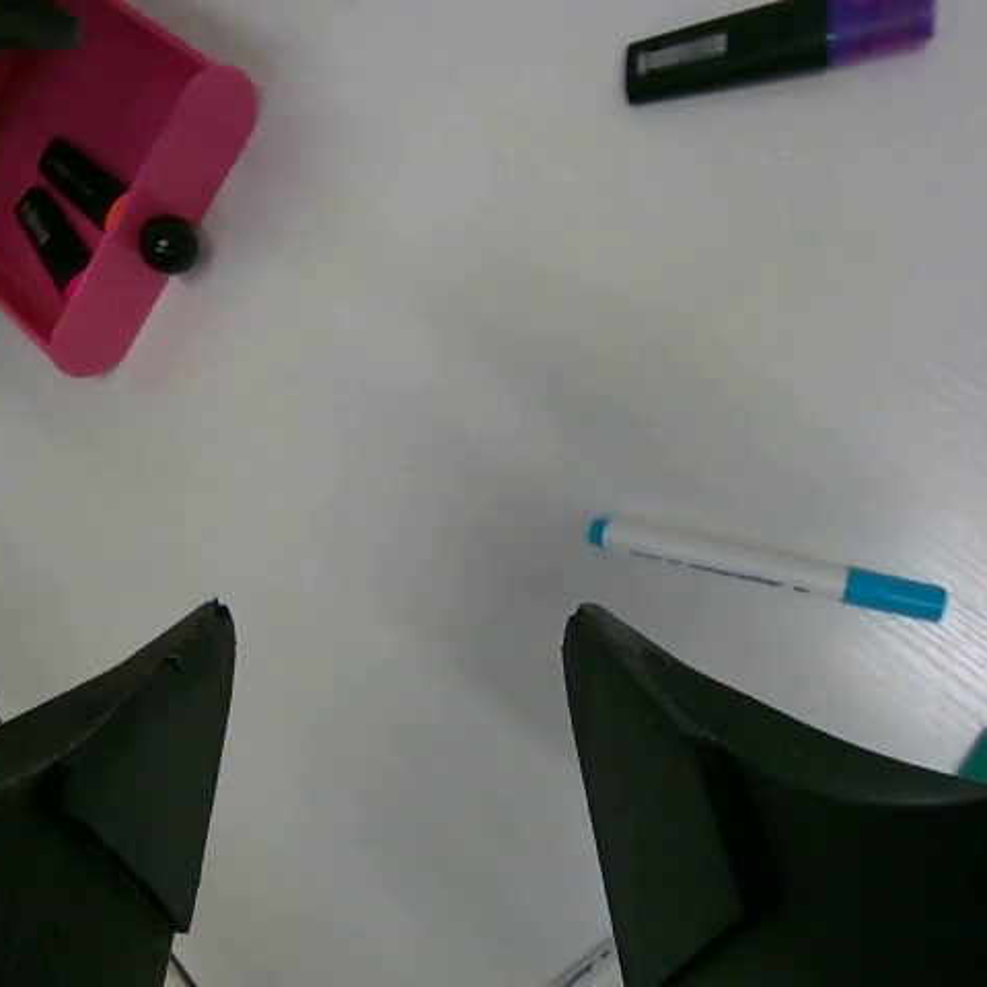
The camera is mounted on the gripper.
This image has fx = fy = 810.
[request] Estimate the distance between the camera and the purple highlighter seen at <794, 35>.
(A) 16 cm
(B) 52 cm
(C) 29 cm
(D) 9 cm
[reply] (C) 29 cm
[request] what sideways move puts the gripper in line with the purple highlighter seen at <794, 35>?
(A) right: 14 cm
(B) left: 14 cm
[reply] (A) right: 14 cm
